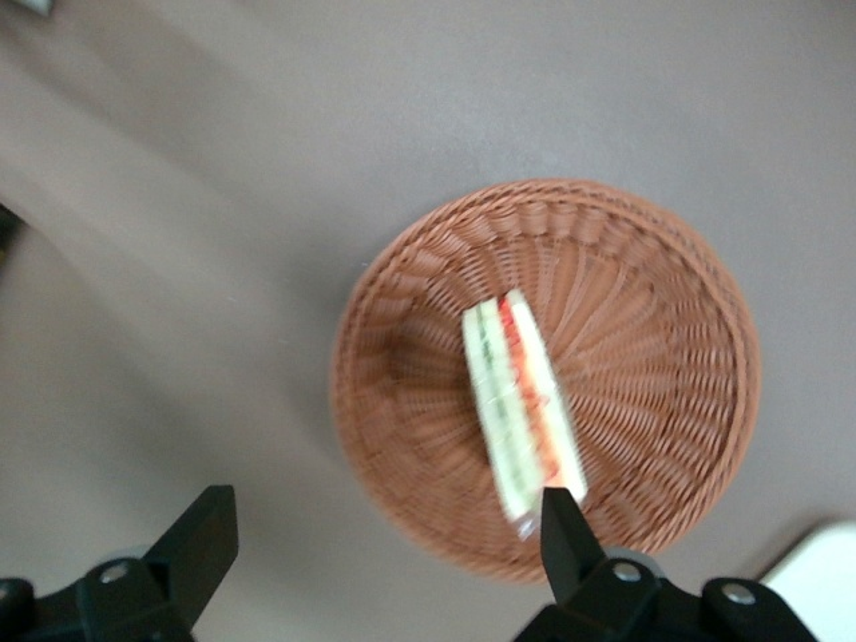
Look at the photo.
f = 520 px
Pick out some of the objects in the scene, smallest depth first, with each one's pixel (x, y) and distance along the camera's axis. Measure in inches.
1. brown wicker basket: [653, 344]; 15.2 in
2. white plastic object: [816, 578]; 16.9 in

